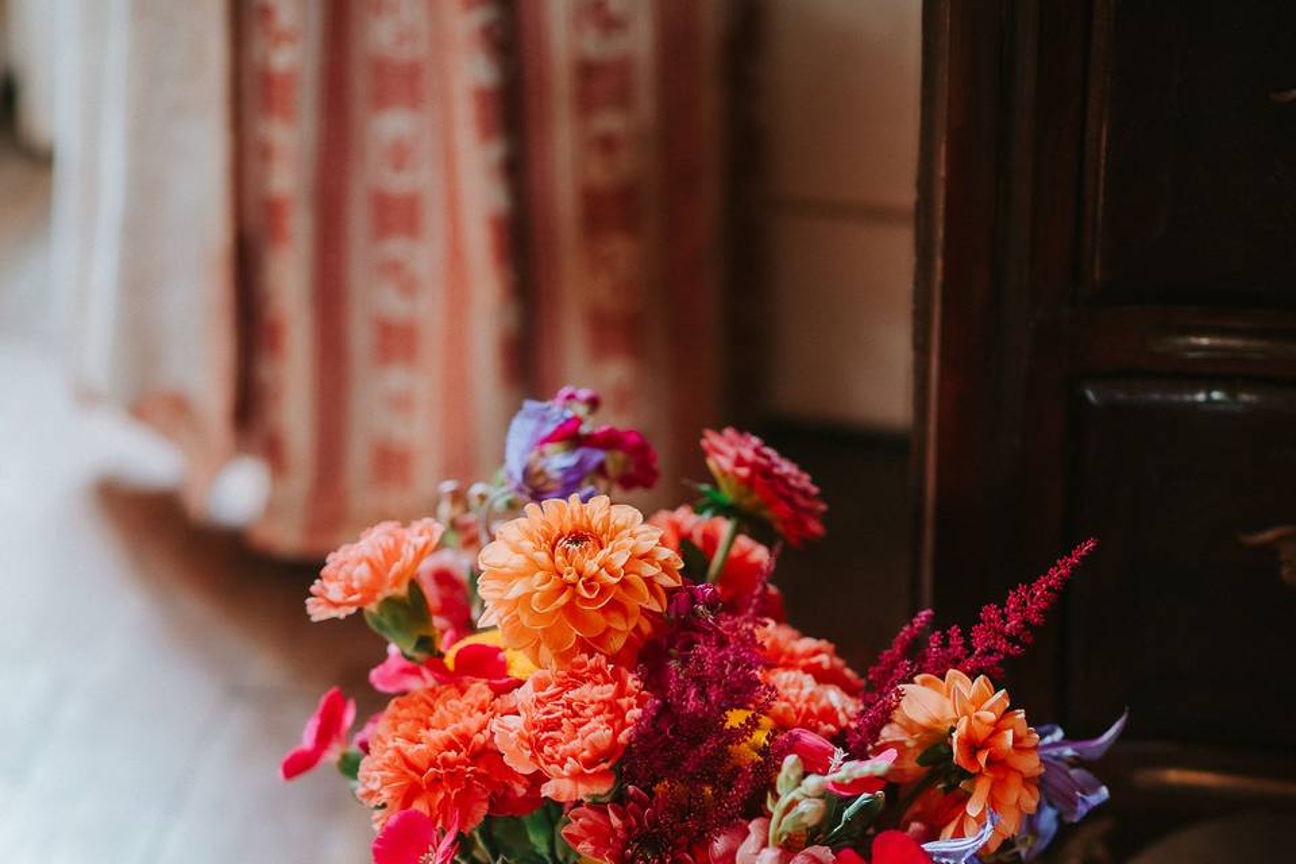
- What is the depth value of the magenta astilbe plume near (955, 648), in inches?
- 39.0 in
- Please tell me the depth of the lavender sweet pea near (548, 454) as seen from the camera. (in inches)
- 43.1 in
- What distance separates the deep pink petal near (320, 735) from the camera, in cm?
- 109.2 cm
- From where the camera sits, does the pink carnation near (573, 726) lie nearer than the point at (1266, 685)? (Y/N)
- Y
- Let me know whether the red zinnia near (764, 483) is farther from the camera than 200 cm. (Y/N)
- N
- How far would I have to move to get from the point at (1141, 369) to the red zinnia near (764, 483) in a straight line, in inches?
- 8.5 in
